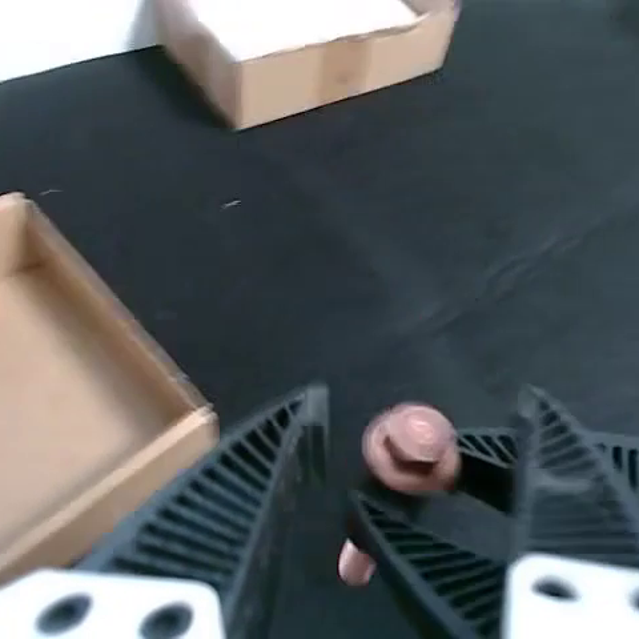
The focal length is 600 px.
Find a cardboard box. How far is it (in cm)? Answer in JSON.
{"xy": [254, 83], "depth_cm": 37.7}
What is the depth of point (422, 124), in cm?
41.9
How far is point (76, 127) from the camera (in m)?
0.374
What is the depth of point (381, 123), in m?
0.414
